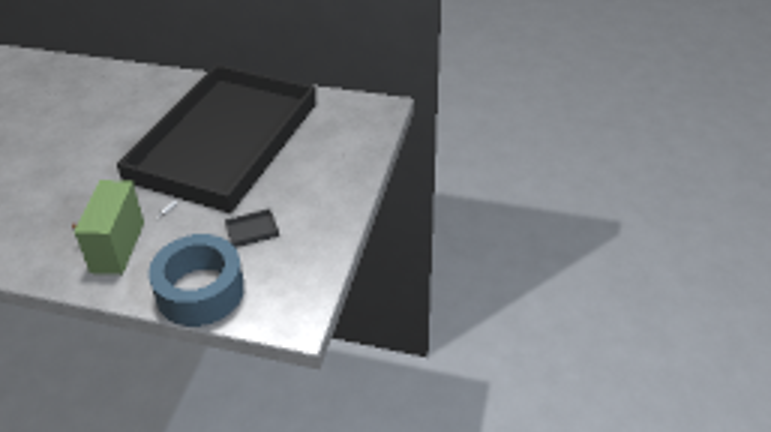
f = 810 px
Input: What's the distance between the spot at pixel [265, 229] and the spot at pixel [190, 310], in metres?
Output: 0.183 m.
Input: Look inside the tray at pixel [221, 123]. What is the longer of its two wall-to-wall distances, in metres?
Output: 0.270 m.
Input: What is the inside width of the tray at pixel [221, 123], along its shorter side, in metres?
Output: 0.177 m.
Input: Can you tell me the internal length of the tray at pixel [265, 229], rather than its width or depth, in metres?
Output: 0.062 m.
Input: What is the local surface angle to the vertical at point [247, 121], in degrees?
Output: 90°.
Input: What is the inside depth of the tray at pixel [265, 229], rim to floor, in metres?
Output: 0.010 m.
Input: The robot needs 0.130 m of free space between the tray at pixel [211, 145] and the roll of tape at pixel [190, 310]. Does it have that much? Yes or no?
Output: No.
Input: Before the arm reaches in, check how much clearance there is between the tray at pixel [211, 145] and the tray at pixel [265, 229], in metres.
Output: 0.020 m.
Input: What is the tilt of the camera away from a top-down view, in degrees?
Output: 46°.
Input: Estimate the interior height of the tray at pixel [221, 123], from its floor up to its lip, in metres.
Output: 0.029 m.
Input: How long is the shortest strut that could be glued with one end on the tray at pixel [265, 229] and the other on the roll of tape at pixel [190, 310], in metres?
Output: 0.024 m.
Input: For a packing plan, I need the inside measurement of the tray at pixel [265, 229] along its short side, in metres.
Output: 0.043 m.
